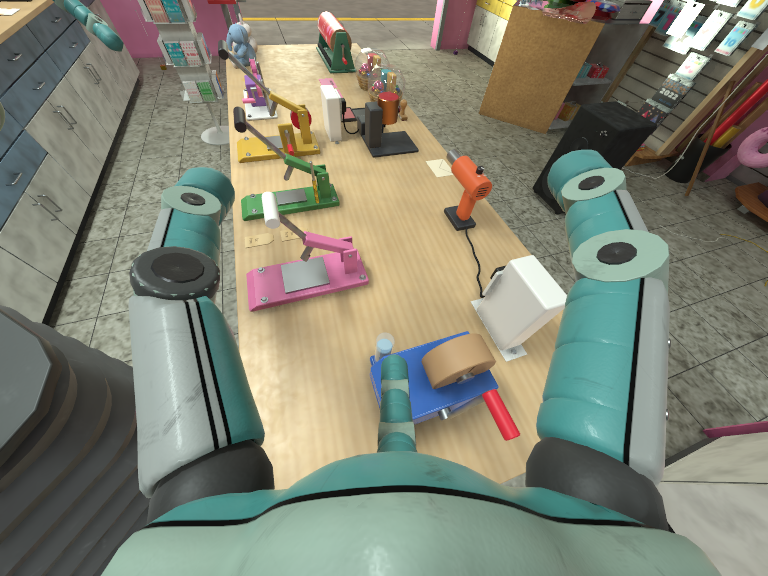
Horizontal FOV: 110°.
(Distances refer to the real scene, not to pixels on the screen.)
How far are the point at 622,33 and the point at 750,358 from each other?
317.6 cm

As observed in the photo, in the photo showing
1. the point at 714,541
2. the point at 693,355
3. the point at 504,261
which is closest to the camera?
the point at 504,261

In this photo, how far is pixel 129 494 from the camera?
375 mm

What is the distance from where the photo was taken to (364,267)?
2.485 feet

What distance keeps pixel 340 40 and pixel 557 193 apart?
6.143 feet

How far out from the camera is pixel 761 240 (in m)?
2.328

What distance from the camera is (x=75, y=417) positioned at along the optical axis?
0.285 m

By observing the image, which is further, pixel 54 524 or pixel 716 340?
pixel 716 340

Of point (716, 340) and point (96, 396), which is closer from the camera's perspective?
point (96, 396)

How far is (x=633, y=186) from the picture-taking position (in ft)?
8.774

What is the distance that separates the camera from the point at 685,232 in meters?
2.322

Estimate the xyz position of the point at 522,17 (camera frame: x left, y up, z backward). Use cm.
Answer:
(-133.8, 261.2, -261.8)

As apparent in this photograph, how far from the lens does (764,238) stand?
92.37 inches

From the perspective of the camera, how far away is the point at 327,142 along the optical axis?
3.660 feet

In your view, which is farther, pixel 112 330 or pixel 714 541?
pixel 112 330

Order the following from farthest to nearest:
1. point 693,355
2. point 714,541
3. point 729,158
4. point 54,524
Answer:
point 729,158 → point 693,355 → point 714,541 → point 54,524

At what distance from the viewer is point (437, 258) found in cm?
79.4

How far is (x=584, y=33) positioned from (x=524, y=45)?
50.4cm

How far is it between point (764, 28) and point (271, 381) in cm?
404.3

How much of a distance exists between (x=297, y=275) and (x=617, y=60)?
411.4 cm

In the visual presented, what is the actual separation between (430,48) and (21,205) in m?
5.670

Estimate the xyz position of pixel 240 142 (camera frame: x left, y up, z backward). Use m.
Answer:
(0.550, 0.557, -1.038)

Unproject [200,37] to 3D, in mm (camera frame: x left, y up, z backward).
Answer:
(1430, 1952, -2112)
